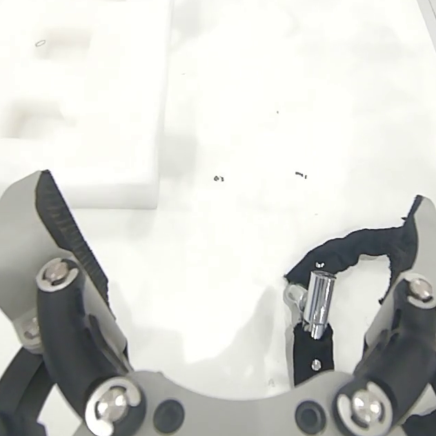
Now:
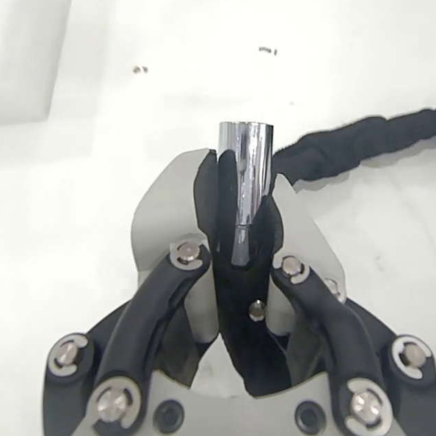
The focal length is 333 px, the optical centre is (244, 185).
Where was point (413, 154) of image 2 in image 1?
[386, 255]
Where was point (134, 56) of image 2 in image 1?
[214, 166]
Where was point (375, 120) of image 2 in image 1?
[366, 232]
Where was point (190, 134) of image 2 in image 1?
[258, 232]
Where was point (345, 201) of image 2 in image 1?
[348, 281]
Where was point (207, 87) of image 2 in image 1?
[264, 197]
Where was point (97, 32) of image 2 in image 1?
[186, 144]
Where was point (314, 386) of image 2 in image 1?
on the gripper
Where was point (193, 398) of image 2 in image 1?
on the gripper
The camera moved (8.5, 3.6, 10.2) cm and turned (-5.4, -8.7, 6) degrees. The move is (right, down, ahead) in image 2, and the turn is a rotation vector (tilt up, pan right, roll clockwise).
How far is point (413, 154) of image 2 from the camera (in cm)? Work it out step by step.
Match in image 1: (386, 255)
Lens distortion: small
Without the rotation = (386, 255) rotated by (5.4, 8.7, -6) degrees = (453, 208)
Shift in y = 208 - 154 = 54 px
Pixels from centre = 208 - 185 = 23 px
Depth = (focal length * move down - pixels from centre * move ahead) / shift = (333 * 3.6 - 23 * 10.2) / 54 = (1198.8 - 234.6) / 54 = 964.2 / 54 = 17.9 cm
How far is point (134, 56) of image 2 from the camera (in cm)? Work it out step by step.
Match in image 1: (214, 166)
Lens distortion: small
Without the rotation = (214, 166) rotated by (5.4, 8.7, -6) degrees = (261, 135)
Shift in x = 261 - 134 = 127 px
Pixels from centre = 261 - 244 = 17 px
Depth = (focal length * move right - pixels from centre * move ahead) / shift = (333 * 8.5 - 17 * 10.2) / 127 = (2830.5 - 173.4) / 127 = 2657.1 / 127 = 20.9 cm
